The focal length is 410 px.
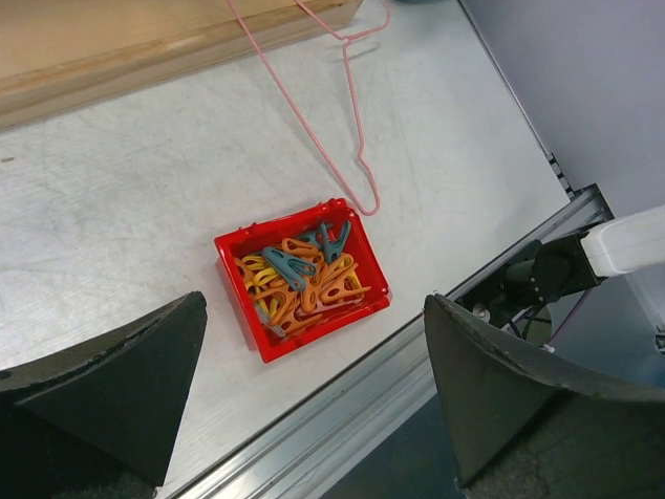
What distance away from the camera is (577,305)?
2.074 feet

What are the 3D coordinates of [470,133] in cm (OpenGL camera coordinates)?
(21.6, 18.1, -64.5)

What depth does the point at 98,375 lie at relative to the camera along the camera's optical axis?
8.0 centimetres

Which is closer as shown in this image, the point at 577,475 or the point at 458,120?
the point at 577,475

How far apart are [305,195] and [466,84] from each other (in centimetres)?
36.5

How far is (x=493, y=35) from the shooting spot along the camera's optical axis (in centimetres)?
75.9

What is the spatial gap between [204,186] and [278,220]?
0.11m

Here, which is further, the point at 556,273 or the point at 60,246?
the point at 556,273

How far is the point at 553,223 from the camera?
26.60 inches

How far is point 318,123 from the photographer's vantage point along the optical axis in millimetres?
532

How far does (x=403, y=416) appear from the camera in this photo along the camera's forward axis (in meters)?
0.48

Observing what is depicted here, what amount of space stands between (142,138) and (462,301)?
43.5 centimetres

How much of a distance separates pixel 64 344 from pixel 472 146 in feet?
1.93

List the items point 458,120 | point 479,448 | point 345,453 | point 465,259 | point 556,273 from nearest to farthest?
point 479,448 < point 345,453 < point 556,273 < point 465,259 < point 458,120

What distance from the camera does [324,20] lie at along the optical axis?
0.54m

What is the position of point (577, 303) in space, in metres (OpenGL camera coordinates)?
(0.385, -0.085, -0.643)

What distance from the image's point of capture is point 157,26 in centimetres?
46.6

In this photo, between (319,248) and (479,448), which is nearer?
(479,448)

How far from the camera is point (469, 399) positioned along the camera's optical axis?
10.2 cm

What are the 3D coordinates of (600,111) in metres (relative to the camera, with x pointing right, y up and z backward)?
(0.442, 0.228, -0.678)

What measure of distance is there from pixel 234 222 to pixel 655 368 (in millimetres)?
736

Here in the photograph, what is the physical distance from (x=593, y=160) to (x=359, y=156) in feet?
1.52

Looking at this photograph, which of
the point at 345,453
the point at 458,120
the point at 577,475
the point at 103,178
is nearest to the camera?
the point at 577,475
